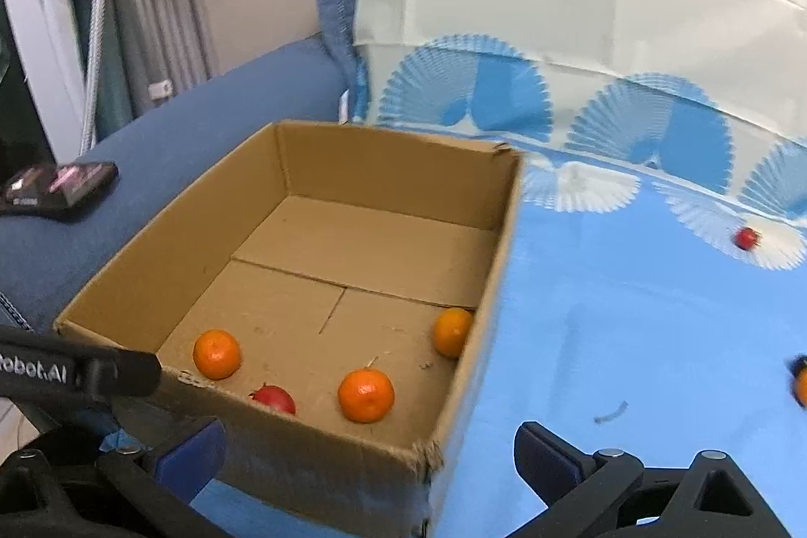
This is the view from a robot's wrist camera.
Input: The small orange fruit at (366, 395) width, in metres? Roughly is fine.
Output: 0.04 metres
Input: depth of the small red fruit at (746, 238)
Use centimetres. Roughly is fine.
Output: 47 centimetres
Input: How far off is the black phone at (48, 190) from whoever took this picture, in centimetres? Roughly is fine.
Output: 35 centimetres
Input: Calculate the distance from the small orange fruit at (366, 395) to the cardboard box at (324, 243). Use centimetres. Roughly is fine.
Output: 22 centimetres
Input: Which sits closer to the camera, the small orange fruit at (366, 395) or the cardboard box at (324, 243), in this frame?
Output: the small orange fruit
